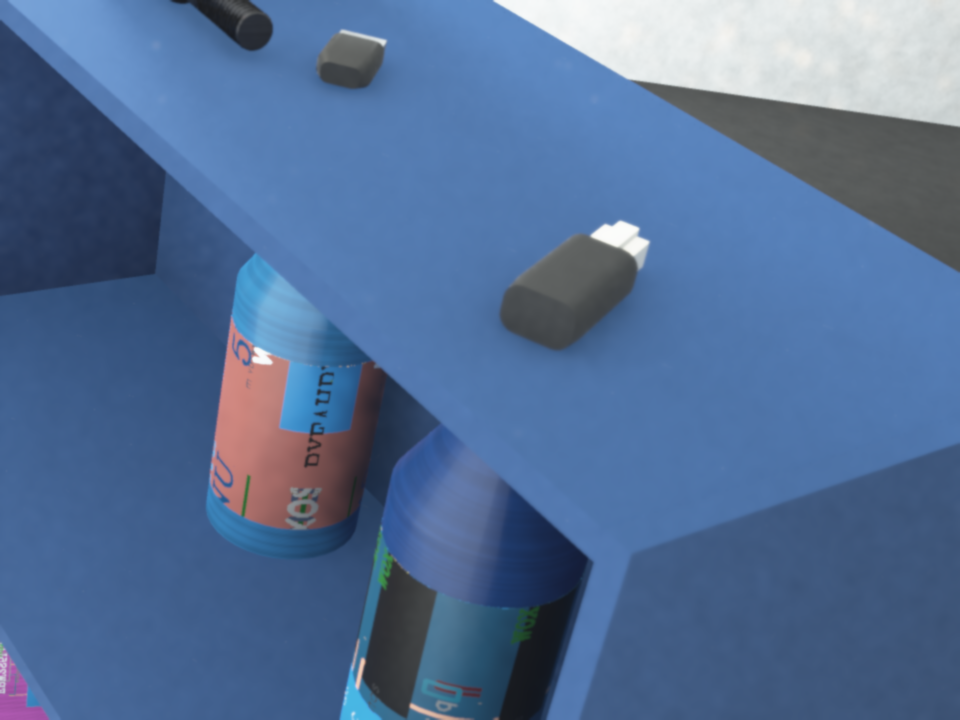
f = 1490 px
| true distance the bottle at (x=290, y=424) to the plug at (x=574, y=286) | 26 cm |
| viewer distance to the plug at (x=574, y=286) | 32 cm |
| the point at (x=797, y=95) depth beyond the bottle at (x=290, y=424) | 344 cm |
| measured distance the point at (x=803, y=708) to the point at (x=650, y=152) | 17 cm |
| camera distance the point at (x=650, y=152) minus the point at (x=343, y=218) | 8 cm |
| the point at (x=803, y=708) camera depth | 34 cm |
